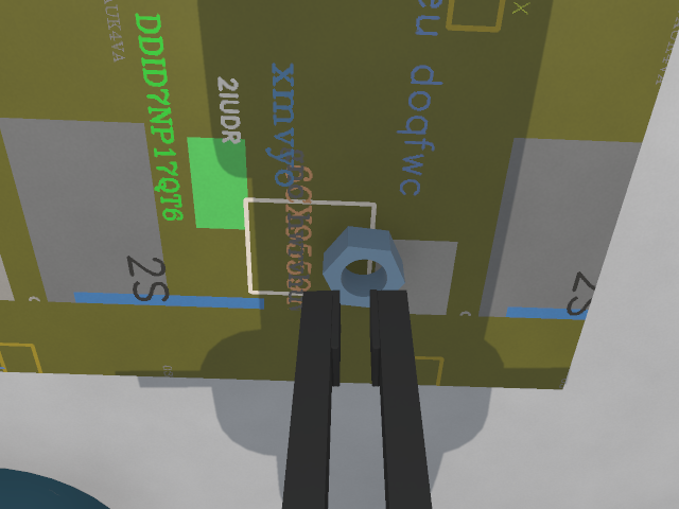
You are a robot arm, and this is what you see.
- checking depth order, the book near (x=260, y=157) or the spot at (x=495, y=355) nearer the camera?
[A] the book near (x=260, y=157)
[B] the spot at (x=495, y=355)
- [A]
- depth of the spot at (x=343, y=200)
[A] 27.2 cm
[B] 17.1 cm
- [B]
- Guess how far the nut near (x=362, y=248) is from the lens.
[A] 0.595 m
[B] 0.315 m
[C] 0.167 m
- [C]
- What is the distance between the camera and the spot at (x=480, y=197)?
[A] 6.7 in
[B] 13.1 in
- [A]
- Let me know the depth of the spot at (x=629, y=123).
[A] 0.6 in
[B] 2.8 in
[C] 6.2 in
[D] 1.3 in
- [C]
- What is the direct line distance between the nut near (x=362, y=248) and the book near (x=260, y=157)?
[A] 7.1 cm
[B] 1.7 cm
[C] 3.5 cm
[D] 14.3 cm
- [C]
